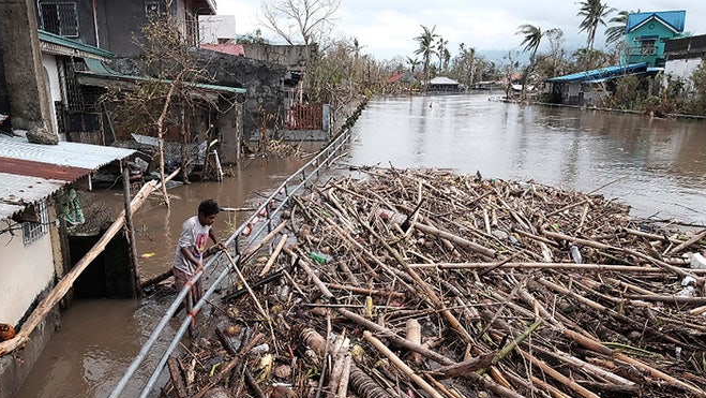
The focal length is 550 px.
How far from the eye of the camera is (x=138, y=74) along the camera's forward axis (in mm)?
17825

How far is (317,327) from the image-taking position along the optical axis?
277 inches

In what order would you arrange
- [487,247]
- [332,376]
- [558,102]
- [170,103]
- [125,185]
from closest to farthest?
[332,376] → [125,185] → [487,247] → [170,103] → [558,102]

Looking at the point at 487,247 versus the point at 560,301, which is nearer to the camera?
the point at 560,301

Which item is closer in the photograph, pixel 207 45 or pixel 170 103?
pixel 170 103

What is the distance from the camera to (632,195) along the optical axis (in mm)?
18381

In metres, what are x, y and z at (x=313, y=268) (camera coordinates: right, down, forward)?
(-0.66, 1.12, 8.71)

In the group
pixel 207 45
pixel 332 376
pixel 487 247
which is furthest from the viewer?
pixel 207 45

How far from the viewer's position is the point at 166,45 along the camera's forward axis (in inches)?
639

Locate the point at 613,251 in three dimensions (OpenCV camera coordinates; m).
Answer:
(4.49, 0.96, 10.23)

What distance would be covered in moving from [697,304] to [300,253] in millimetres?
5754

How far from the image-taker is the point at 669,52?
52.9 metres

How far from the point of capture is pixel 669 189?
64.2 ft

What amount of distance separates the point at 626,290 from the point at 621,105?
4716cm

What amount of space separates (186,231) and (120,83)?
10305mm

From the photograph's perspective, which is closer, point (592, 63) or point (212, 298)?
point (212, 298)

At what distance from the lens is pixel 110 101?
17050mm

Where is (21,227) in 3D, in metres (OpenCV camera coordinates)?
(-4.31, 0.37, 6.77)

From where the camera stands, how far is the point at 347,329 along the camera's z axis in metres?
7.01

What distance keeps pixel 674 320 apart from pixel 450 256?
3400 mm

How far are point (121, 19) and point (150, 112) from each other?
1030 cm

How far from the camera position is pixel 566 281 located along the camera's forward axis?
8.85 meters

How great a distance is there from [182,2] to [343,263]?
71.6 ft
